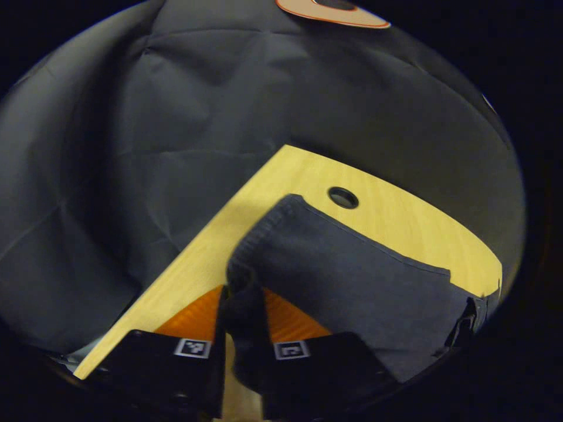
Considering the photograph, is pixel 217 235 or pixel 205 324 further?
pixel 217 235

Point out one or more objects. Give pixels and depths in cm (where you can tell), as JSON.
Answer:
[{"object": "table", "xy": [396, 220]}, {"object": "jeans", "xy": [355, 281], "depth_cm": 21.1}]

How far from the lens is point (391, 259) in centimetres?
25.0

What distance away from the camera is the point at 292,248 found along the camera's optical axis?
0.243 meters

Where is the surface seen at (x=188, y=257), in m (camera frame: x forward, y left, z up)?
(0.213, 0.118, -0.069)

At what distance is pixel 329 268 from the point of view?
0.228m

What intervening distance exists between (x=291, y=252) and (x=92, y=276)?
688mm

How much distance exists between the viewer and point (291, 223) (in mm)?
269

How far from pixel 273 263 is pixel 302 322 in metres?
0.147

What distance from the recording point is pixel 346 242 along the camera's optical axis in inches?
10.22

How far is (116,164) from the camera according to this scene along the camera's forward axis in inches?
12.26

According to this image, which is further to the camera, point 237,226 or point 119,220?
point 119,220

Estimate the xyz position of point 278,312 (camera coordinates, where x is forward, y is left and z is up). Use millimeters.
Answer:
(94, -1, -66)

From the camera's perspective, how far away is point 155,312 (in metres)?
0.146

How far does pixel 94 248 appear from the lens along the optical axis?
354 millimetres

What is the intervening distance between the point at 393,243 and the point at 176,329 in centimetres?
35.0

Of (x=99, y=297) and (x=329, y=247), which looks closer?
(x=329, y=247)

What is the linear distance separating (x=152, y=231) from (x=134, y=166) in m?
0.232
